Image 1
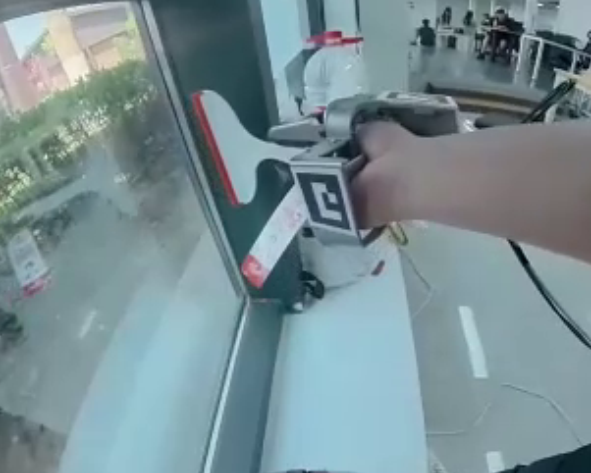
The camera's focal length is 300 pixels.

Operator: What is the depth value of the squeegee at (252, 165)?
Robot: Its depth is about 0.384 metres.
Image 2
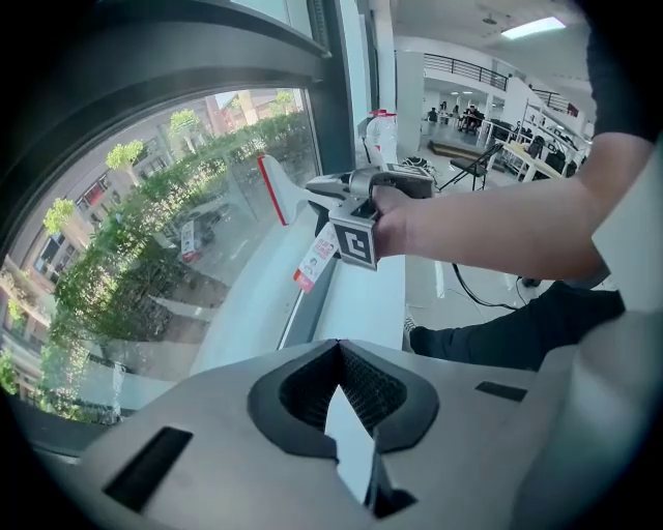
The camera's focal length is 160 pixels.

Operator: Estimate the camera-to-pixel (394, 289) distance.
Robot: 0.575 metres, roughly.
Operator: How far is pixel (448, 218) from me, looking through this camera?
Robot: That's 0.121 metres.
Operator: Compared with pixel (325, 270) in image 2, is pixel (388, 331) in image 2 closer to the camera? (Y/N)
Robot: Y
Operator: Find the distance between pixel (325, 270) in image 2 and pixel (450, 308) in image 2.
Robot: 0.864 metres
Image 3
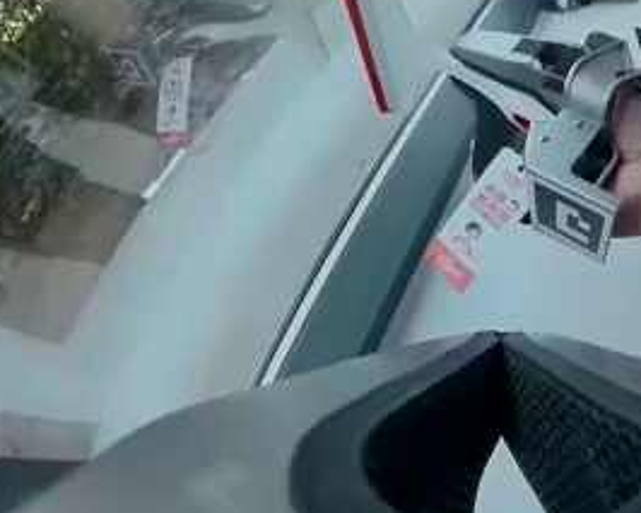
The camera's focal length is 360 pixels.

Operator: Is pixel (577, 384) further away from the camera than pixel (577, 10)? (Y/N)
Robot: N
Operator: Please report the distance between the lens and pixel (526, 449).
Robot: 0.095 metres or so.
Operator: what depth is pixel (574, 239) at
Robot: Roughly 0.169 metres from the viewpoint.
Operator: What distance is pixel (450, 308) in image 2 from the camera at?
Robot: It's 0.858 metres away.
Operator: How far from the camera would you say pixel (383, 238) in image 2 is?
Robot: Close to 0.159 metres.
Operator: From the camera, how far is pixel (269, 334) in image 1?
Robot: I'd say 0.581 metres.
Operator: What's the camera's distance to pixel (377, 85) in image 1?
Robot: 2.745 metres.
